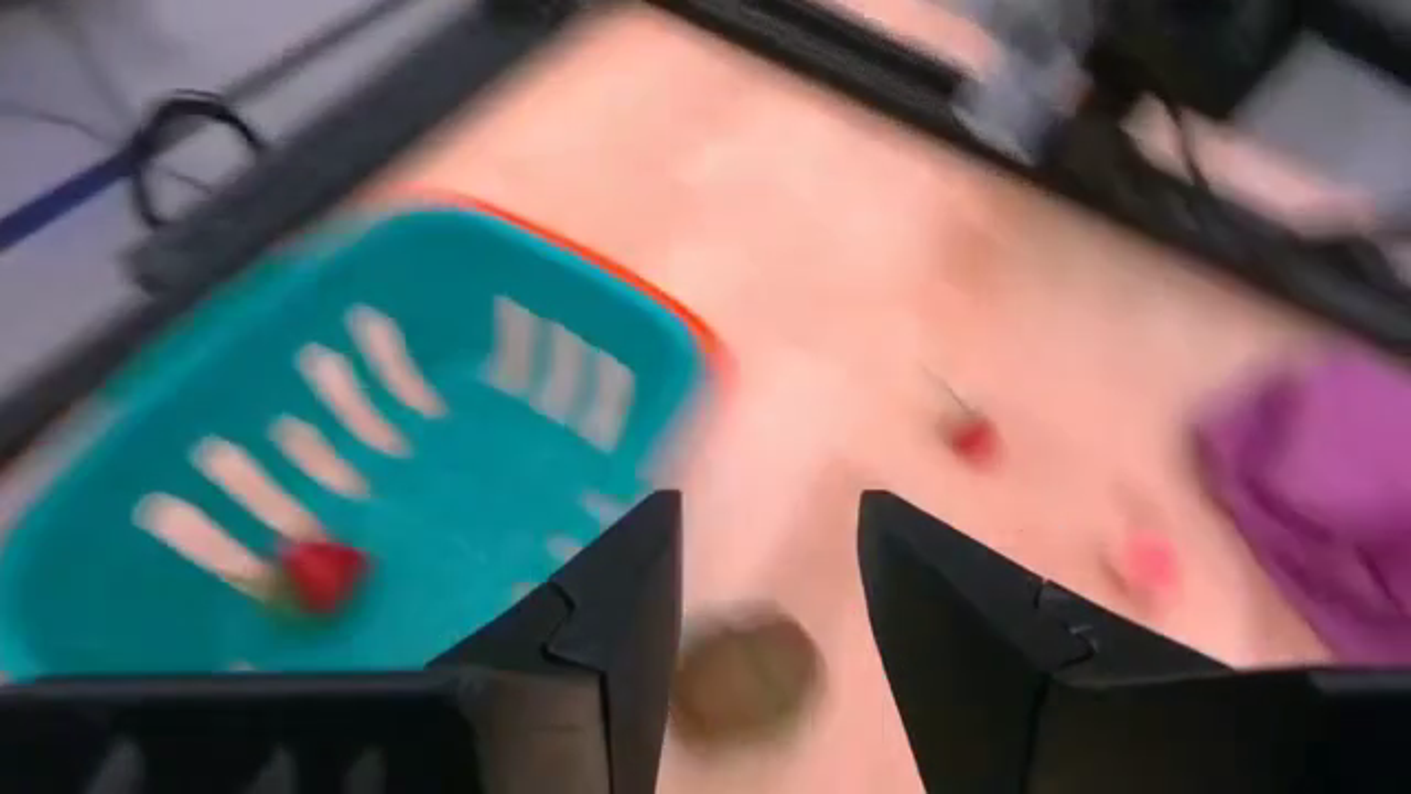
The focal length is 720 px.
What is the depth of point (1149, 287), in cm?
47.5
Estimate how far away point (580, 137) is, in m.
0.47
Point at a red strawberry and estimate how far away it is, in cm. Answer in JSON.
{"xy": [320, 563], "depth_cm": 29.9}
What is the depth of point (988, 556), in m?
0.08
